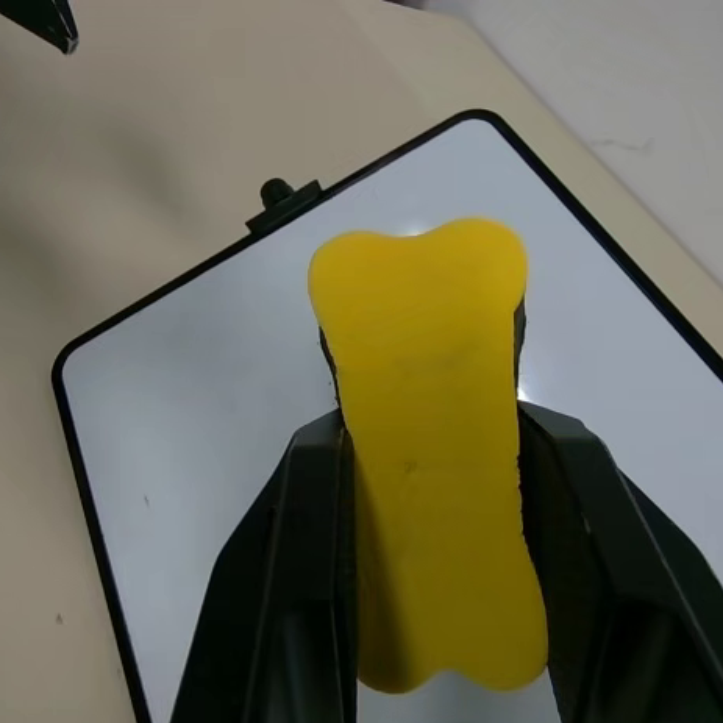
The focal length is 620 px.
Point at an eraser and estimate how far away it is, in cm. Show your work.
Position in the image: (428, 453)
Endpoints: (415, 236), (439, 672)
Size in pixels = √((439 - 415)² + (672 - 236)²) = 437 px
True size ≈ 6.3 cm
Distance = focal length · true size / size in pixels = 620 · 6.3 / 437 = 8.9 cm
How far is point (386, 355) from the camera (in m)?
0.086
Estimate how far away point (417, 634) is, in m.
0.084
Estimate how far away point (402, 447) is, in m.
0.085
